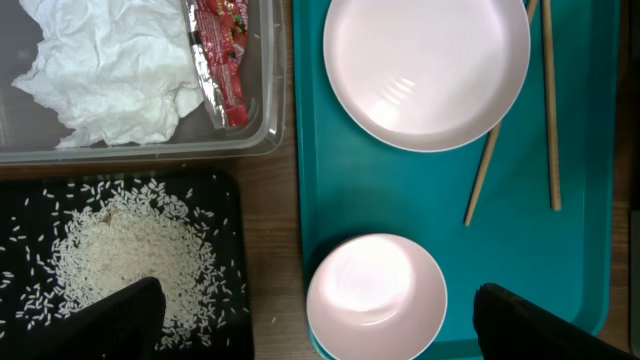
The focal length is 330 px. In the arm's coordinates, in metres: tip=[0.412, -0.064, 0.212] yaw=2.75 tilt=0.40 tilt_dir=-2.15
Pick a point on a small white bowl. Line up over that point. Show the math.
Small white bowl: at (376, 296)
Where the gripper would land: (302, 204)
Error right in the picture ≈ 0.073 m
Error up in the picture ≈ -0.091 m
Picture right, in the arm's axes = (cos(yaw), sin(yaw)) = (cos(2.75), sin(2.75)) = (-0.924, 0.382)
Picture up, in the arm's axes = (-sin(yaw), cos(yaw)) = (-0.382, -0.924)
Move = error right × picture right + error up × picture up = 0.073 × (-0.924, 0.382) + (-0.091) × (-0.382, -0.924) = (-0.033, 0.112) m
Target = tip + move = (0.412, -0.064) + (-0.033, 0.112) = (0.379, 0.048) m
Distance to move = √((-0.033)² + 0.112²) = 0.117 m
Lined up before the move (within 0.02 m)? 0.117 ≥ 0.02, so no
